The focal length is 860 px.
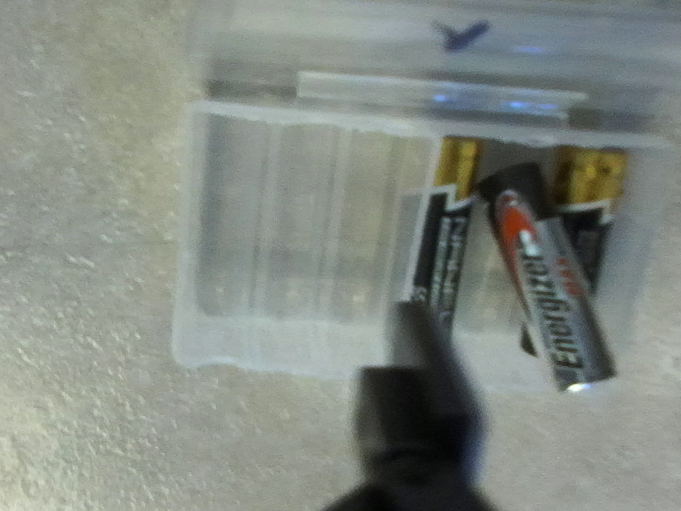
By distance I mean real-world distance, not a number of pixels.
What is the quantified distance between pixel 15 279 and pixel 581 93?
137 mm

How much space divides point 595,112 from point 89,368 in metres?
0.13

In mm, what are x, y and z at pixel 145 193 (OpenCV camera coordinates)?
(-45, -15, 195)

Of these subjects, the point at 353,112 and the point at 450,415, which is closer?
the point at 450,415

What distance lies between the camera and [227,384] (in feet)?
0.70

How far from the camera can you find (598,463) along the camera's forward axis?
233 millimetres

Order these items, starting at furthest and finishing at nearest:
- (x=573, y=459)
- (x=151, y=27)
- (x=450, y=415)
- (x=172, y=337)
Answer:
(x=573, y=459)
(x=172, y=337)
(x=151, y=27)
(x=450, y=415)

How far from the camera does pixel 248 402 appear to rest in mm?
214

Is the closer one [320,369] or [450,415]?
[450,415]

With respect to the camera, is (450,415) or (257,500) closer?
(450,415)

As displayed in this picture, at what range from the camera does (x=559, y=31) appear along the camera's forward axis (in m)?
0.20

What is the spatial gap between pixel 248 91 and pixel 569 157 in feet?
0.23

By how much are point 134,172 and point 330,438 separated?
0.09m

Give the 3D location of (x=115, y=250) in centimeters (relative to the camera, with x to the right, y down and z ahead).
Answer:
(-5.3, -0.1, 19.8)

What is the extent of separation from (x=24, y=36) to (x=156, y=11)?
0.097ft

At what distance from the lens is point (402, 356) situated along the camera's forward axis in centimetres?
14.9

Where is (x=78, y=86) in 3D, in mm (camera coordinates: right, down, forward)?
(-58, -38, 187)

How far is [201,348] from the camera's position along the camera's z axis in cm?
20.8

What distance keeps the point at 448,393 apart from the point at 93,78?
110 mm

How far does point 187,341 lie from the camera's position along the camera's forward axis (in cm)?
20.7

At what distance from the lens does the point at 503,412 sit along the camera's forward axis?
0.23 meters

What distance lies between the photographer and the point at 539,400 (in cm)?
22.5

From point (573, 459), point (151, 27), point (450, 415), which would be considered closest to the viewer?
point (450, 415)
